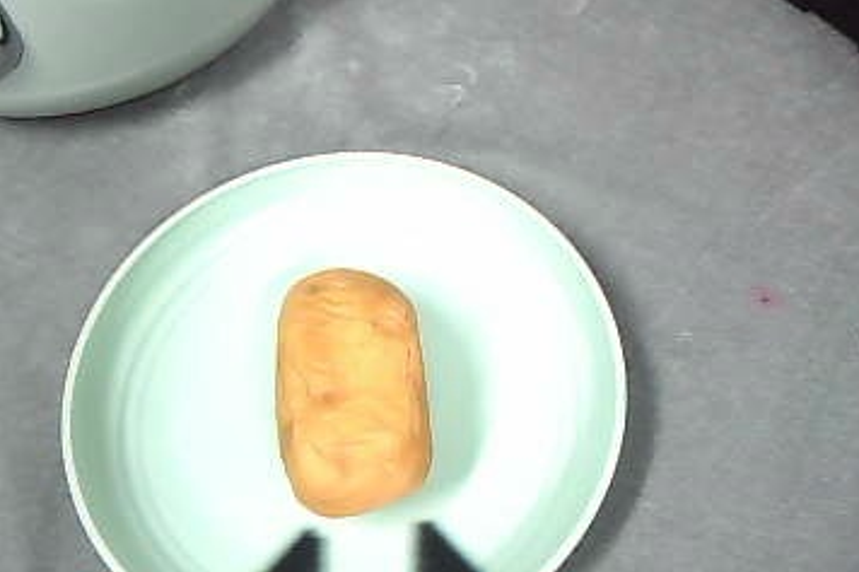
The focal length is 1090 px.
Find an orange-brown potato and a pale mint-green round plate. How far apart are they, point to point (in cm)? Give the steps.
Orange-brown potato: at (353, 413), depth ≈ 34.5 cm
Pale mint-green round plate: at (187, 508), depth ≈ 38.8 cm
Gap in the image plane ≈ 7.1 cm
Depth gap = 38.8 − 34.5 = 4.3 cm
Total distance = √(gap in the image plane² + depth gap²) = √(7.1² + 4.3²) = 8.3 cm
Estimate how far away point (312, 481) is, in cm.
34.6
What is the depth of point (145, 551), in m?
0.374
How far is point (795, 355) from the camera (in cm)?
40.1
